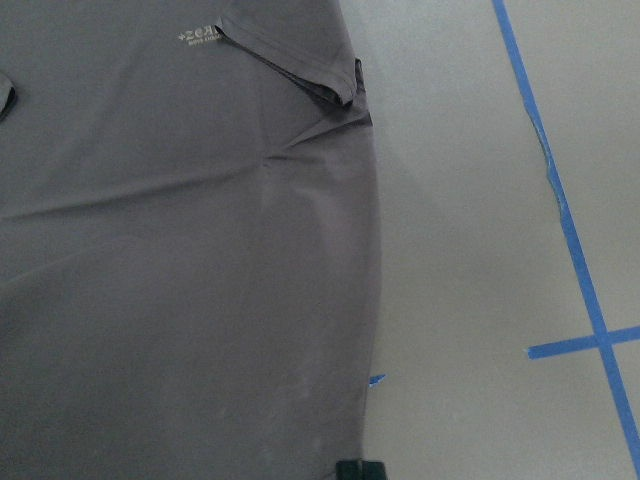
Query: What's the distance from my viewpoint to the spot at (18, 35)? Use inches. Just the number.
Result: 18.3
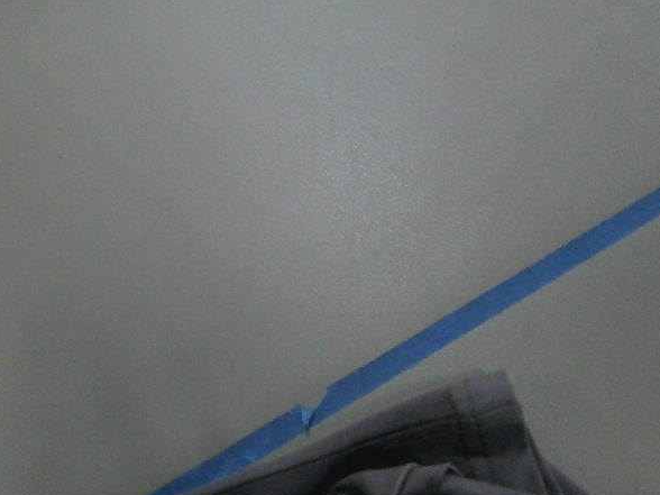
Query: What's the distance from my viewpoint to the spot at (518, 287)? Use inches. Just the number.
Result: 8.4
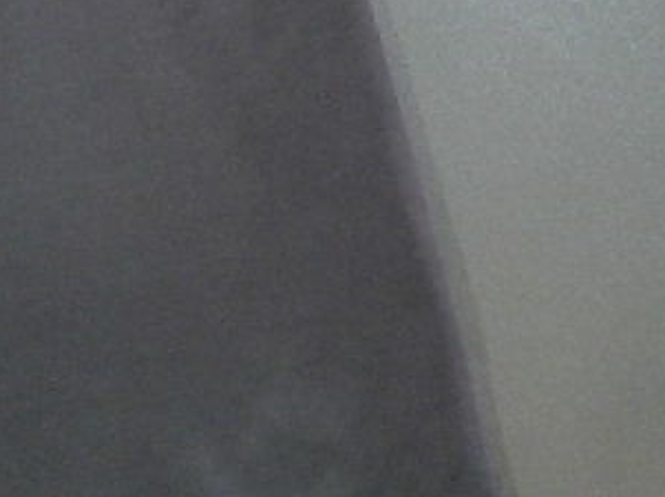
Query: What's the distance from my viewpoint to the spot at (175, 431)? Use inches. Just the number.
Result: 9.1
